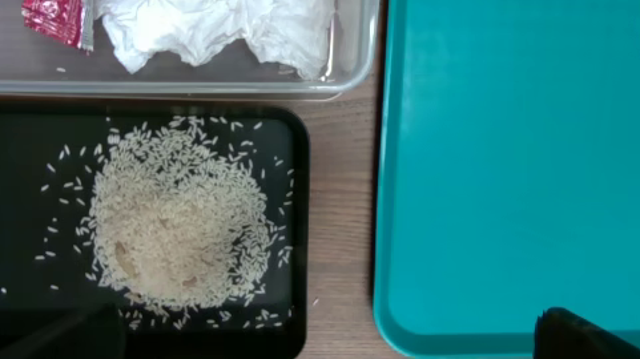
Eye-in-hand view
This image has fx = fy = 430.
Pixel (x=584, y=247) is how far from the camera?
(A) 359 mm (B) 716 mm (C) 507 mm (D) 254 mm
A
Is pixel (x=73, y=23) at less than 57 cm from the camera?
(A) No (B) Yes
B
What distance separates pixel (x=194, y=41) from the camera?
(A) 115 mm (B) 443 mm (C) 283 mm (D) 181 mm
C
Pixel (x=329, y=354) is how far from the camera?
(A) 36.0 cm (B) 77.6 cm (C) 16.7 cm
A
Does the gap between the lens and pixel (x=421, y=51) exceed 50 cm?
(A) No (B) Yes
A
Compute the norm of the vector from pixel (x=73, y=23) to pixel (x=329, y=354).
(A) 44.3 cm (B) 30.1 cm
B
